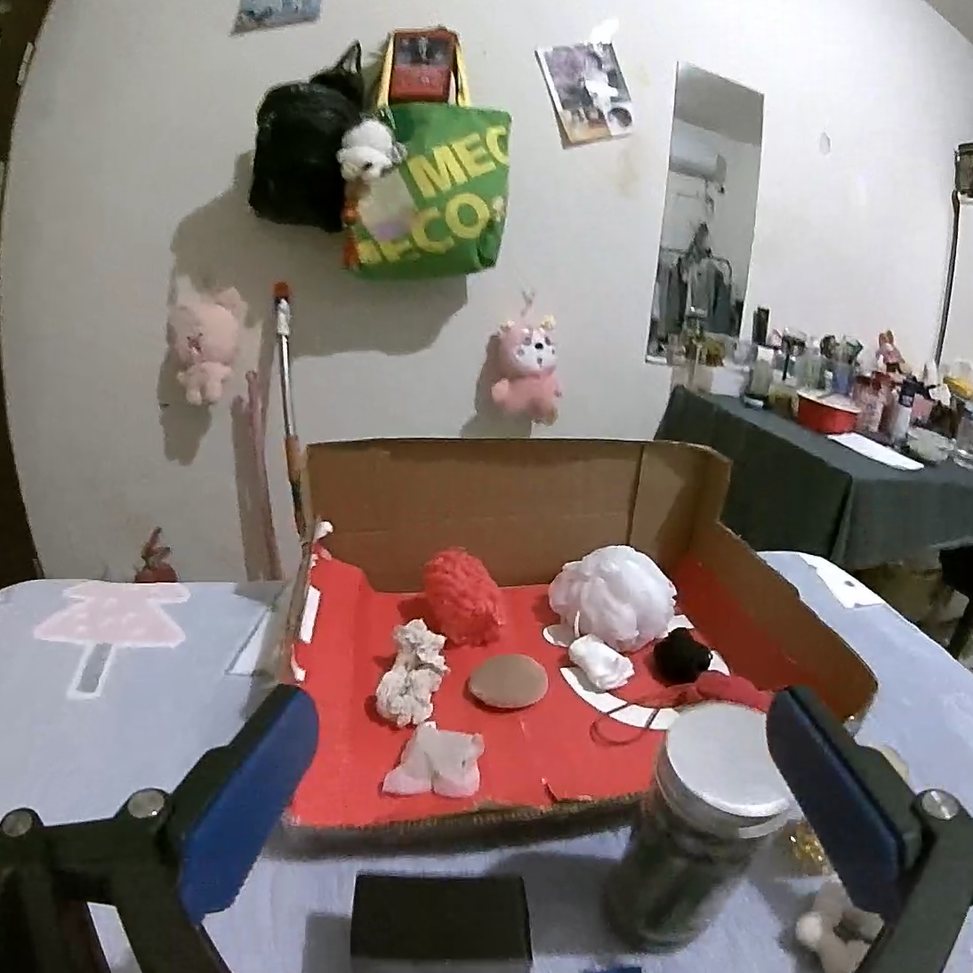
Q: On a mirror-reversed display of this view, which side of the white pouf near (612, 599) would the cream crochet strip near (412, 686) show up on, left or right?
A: right
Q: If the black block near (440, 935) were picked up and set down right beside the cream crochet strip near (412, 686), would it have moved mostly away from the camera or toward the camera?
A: away from the camera
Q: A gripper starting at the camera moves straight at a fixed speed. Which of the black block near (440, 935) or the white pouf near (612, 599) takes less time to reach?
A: the black block
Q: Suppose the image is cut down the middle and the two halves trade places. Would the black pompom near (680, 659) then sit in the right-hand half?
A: no
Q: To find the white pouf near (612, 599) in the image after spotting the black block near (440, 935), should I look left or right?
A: right
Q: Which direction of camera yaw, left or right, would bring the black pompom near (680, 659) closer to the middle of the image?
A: right
